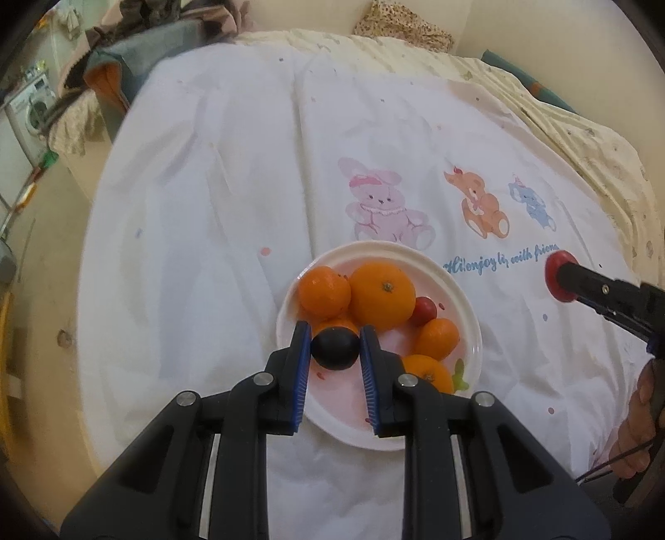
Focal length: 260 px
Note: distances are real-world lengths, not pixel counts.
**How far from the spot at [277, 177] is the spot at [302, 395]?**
27.2 cm

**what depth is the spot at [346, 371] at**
21.3 cm

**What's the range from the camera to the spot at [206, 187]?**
26.5 cm

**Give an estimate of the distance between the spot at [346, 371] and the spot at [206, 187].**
25.1 cm

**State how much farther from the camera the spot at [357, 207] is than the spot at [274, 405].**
23.2 cm

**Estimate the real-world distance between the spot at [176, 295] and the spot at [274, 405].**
17.5 cm

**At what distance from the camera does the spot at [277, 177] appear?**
29.6 cm

